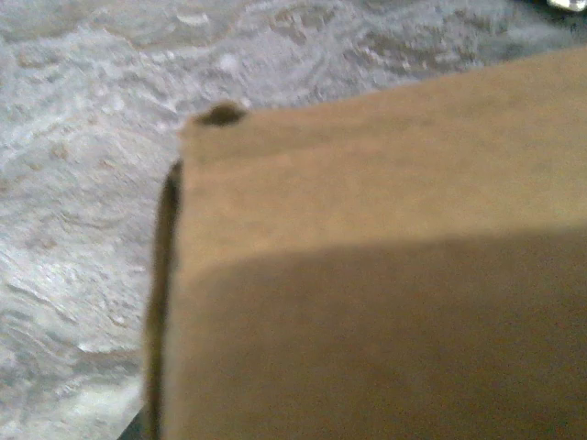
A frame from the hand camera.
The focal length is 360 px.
What distance is point [460, 53] from the camera at? Round it. -> 0.25m from the camera.
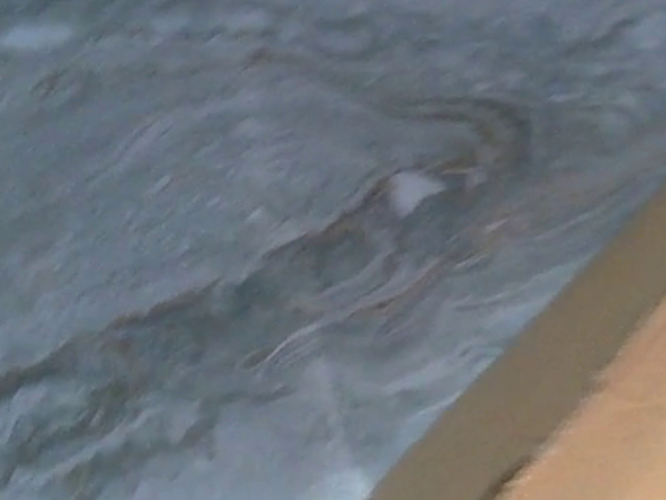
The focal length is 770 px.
What distance is point [299, 172] from the camera at? Round it. -> 0.33m from the camera.
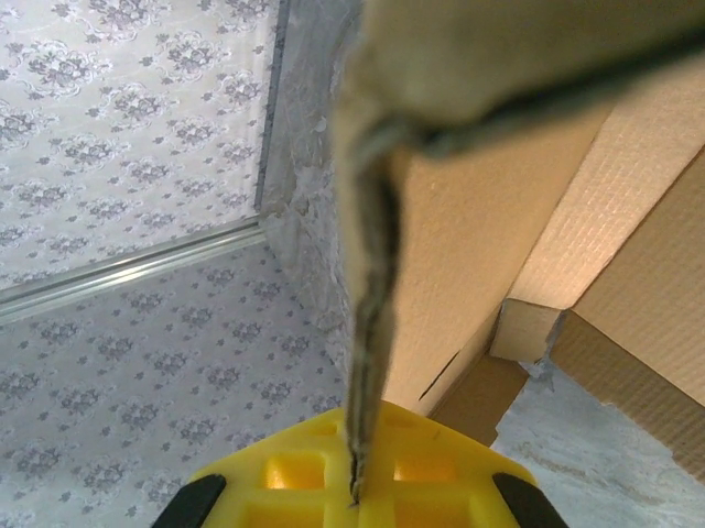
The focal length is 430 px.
What distance is point [216, 217] from the camera at? Round it. -> 0.76m from the camera.
